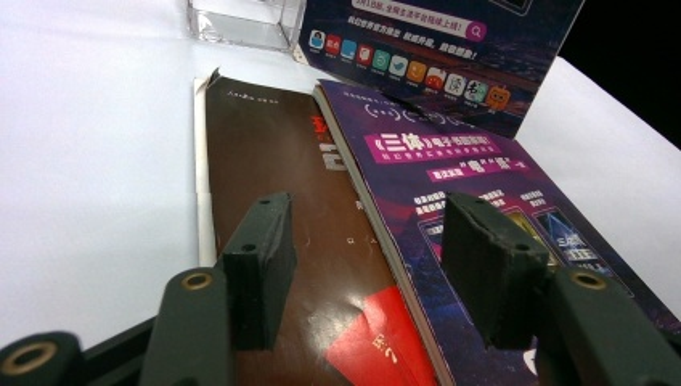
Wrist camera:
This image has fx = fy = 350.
The estimated depth of the surface at (548, 114) from the camera is 41 cm.
The brown magazine @ (281, 179) has a depth from the camera of 18 cm.
The camera's distance to the surface at (521, 330) comes out to 8 cm.
Seen from the camera, the surface at (273, 79) lies at a depth of 26 cm.
Comparing how far the surface at (187, 155) and the surface at (60, 264) are from the camera, the nearer is the surface at (60, 264).
The distance of the brown magazine @ (281, 179) from the surface at (521, 330) is about 14 cm.
